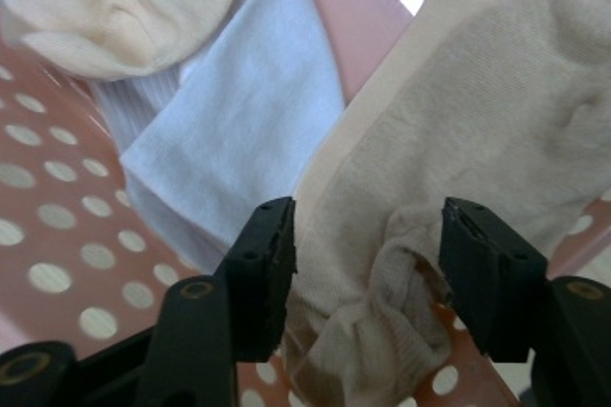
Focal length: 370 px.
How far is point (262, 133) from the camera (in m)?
0.129
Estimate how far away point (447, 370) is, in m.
0.106
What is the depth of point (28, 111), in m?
0.120
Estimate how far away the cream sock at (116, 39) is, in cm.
11.9
